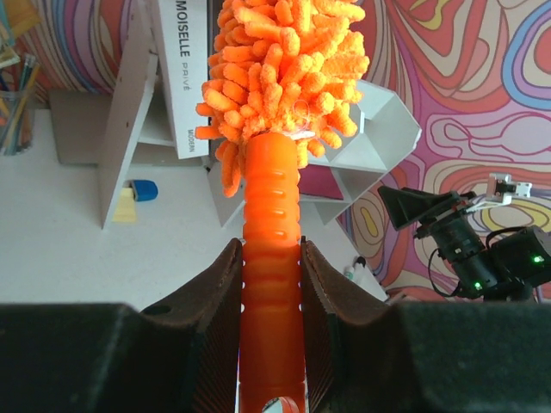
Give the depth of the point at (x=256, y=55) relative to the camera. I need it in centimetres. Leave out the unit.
15.4
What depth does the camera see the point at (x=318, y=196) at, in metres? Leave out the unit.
0.791
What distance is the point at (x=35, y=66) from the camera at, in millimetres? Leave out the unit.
541
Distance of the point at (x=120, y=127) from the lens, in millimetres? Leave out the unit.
503
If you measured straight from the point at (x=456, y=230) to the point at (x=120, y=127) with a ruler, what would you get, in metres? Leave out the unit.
0.526
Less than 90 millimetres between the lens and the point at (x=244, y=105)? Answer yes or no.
No.
